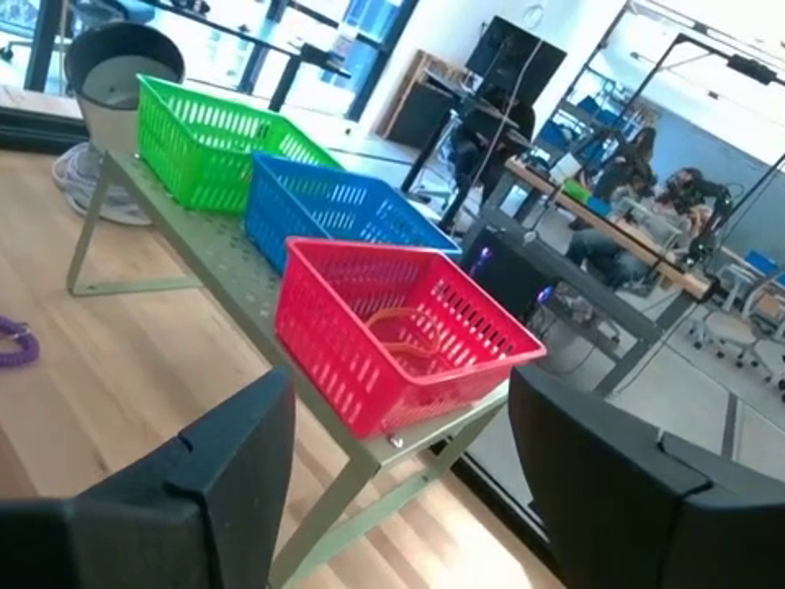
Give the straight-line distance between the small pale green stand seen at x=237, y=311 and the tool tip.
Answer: 9.3 inches
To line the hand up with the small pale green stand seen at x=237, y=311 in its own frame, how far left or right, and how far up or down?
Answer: left by 3.5 inches, down by 2.8 inches
